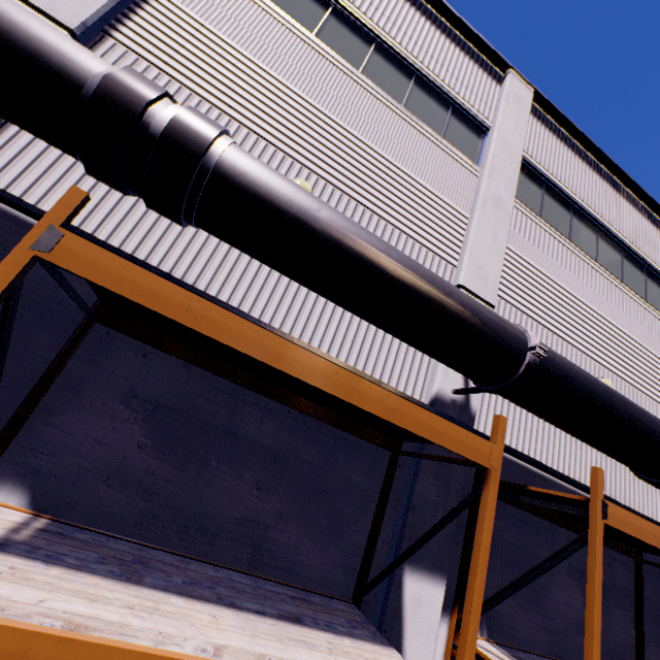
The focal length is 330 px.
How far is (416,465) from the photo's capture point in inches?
201

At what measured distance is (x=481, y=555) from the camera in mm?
3146

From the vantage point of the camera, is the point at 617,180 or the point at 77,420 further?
the point at 617,180

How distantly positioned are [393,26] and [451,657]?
482 inches

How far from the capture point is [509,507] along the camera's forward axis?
585 centimetres

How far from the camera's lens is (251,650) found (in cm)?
249

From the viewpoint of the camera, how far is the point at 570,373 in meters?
4.88

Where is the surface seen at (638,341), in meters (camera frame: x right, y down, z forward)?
(8.35, 0.32, 8.92)

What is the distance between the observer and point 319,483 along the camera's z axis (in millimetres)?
4609

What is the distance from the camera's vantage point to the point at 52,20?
4.44 m

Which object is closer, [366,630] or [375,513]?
[366,630]

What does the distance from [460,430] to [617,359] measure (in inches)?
302

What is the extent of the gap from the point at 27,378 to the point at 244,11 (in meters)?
7.07

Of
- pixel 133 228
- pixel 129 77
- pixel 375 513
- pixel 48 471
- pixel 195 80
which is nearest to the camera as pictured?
pixel 129 77

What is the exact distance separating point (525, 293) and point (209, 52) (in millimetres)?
7733

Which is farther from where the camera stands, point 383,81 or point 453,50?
point 453,50

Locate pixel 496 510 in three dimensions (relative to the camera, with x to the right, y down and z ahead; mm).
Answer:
(2884, 3134, 5715)

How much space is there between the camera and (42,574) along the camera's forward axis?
7.93 feet

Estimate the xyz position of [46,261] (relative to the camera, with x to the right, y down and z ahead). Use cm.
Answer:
(-200, -49, 234)

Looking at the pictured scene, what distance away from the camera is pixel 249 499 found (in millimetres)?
4203

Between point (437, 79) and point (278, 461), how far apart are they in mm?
9241

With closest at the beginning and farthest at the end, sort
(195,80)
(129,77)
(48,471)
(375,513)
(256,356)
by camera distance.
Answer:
(256,356)
(129,77)
(48,471)
(375,513)
(195,80)

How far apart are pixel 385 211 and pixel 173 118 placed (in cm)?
404
